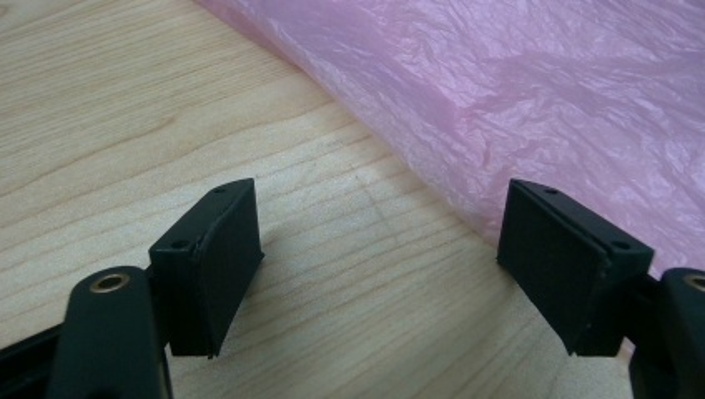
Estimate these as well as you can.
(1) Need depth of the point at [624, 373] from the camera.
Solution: 9.4 cm
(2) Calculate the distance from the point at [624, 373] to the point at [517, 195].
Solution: 5.7 cm
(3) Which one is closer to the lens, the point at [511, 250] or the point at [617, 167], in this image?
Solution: the point at [511, 250]
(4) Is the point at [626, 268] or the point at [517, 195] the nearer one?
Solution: the point at [626, 268]
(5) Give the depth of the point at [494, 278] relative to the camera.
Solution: 10.8 cm
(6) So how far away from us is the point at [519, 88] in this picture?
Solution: 13.6 cm
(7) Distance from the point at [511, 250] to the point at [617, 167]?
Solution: 6.4 cm
